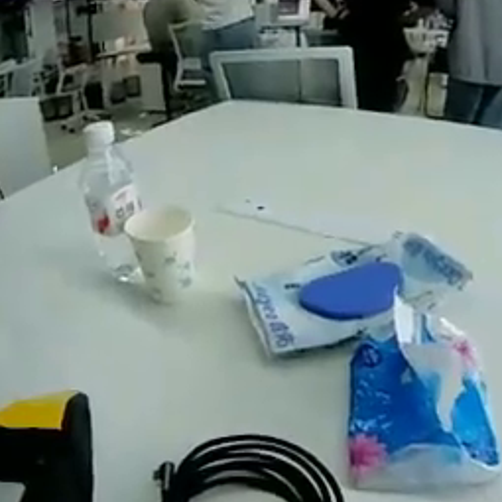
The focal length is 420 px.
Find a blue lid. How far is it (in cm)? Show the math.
Pixel: (361, 290)
Opposite edges: (302, 306), (402, 281)
Size in pixels = √((402 − 302)² + (306 − 281)²) = 103 px
Real size ≈ 10.4 cm
Distance from the camera = focal length × real size ÷ size in pixels = 420 × 10.4 ÷ 103 = 42.4 cm
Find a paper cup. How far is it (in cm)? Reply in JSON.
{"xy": [160, 231], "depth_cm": 41.7}
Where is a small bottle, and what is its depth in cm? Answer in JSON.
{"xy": [107, 182], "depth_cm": 40.0}
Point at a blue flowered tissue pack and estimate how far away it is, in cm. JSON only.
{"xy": [422, 428], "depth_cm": 23.7}
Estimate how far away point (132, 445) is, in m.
0.266
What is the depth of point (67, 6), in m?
4.499
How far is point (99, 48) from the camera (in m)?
4.509
